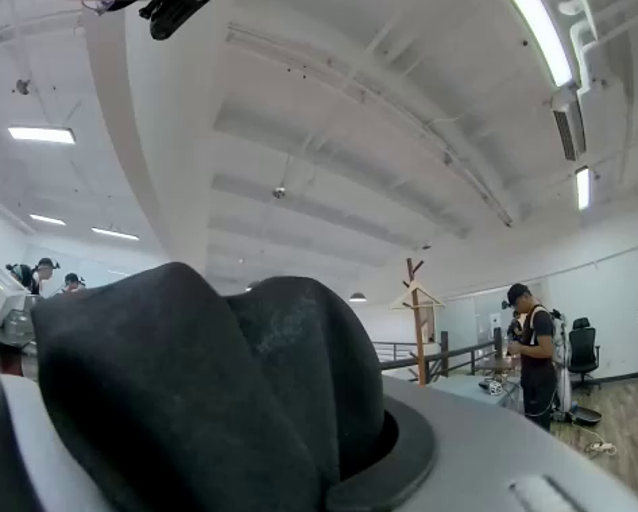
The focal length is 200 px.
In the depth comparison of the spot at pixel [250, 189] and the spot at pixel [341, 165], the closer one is the spot at pixel [341, 165].
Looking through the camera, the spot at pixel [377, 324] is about 6.60 m away.
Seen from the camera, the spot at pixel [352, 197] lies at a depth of 3.73 m.
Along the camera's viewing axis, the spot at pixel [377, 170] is 3.02 m out.
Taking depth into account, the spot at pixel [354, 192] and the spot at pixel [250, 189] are 1.88 m apart.
